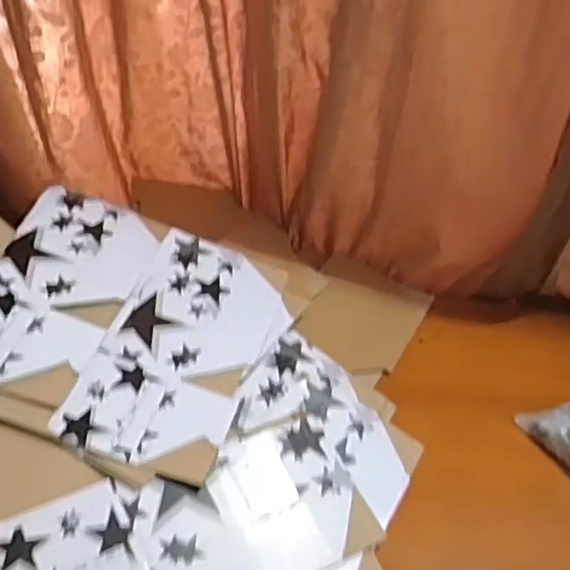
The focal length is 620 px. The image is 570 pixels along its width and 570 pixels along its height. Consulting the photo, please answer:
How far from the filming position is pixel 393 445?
2.700 feet

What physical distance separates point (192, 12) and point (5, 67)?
29.8cm

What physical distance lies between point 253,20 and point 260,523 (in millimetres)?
689

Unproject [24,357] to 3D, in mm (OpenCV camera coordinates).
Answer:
(-330, 96, 759)

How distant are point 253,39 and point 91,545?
0.731 metres

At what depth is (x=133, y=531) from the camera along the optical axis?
2.113 ft

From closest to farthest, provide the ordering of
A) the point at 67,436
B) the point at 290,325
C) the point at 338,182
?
the point at 67,436 < the point at 290,325 < the point at 338,182

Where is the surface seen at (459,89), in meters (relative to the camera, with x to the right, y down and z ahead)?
(0.210, -0.222, 0.859)

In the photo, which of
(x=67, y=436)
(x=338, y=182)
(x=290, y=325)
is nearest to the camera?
(x=67, y=436)

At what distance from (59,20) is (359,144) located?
1.452ft

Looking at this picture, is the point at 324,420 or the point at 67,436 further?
the point at 324,420

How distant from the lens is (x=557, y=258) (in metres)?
0.997

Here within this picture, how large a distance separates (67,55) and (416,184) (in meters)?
0.528

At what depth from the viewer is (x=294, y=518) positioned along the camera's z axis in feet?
2.315

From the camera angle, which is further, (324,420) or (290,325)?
(290,325)

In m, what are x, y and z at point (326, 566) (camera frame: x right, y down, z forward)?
(0.049, 0.334, 0.676)

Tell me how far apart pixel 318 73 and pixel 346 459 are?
550mm

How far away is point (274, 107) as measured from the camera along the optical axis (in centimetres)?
100.5

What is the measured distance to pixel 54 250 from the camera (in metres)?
0.911

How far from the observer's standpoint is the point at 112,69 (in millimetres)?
1026

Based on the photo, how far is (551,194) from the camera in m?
0.946

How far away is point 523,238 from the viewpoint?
1.016 metres

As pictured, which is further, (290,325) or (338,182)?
(338,182)
